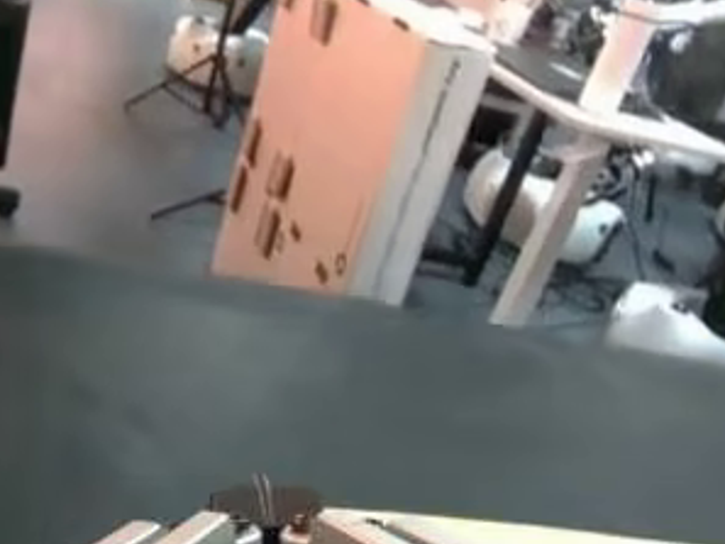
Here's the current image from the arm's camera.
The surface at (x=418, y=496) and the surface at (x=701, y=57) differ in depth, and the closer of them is the surface at (x=418, y=496).
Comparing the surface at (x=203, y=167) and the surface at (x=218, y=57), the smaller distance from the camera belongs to the surface at (x=203, y=167).
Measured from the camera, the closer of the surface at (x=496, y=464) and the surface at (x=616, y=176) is the surface at (x=496, y=464).
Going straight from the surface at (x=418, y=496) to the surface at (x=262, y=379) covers eleven centimetres.
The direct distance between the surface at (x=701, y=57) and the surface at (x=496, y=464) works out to four hundred eighty-one centimetres.
